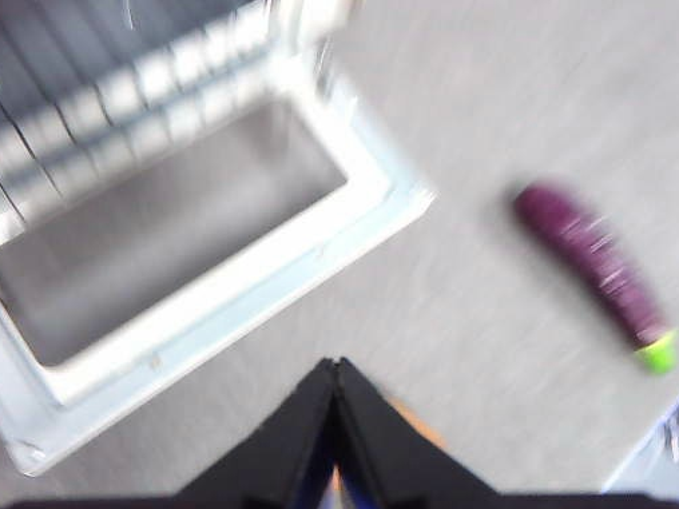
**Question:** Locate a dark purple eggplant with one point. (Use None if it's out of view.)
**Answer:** column 591, row 270

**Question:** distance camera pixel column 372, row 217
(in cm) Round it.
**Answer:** About 41 cm

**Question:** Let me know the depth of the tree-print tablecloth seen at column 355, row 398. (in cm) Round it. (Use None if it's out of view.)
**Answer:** None

